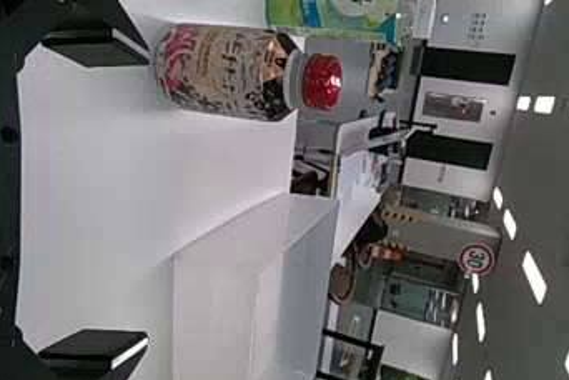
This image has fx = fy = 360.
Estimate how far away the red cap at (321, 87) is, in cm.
23.8
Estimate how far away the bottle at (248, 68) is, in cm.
23.7
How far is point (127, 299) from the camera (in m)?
0.288
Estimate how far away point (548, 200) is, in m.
5.519
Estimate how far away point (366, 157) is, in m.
1.674
